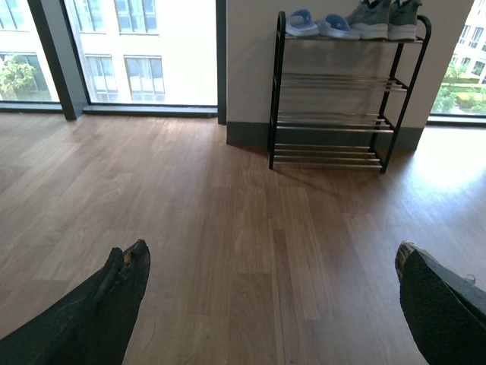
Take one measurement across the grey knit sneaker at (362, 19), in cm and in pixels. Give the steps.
Real size ≈ 12.0 cm
Endpoints: (346, 19), (387, 19)
Size in the image = 387 - 346 = 41 px
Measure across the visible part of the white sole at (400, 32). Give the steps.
Real size ≈ 7.8 cm
Endpoints: (388, 32), (415, 32)
Size in the image = 415 - 388 = 27 px
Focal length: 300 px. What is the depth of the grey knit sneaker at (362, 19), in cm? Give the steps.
Depth = focal length * real size / size in the image = 300 * 12.0 / 41 = 87.8 cm
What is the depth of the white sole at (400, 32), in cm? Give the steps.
Depth = focal length * real size / size in the image = 300 * 7.8 / 27 = 86.7 cm
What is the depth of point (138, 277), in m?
0.089
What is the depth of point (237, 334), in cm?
61.4
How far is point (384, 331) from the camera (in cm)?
62.2
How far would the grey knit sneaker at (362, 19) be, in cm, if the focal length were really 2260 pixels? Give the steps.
Depth = focal length * real size / size in the image = 2260 * 12.0 / 41 = 661.5 cm
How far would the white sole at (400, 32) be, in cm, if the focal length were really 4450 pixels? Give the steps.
Depth = focal length * real size / size in the image = 4450 * 7.8 / 27 = 1285.6 cm
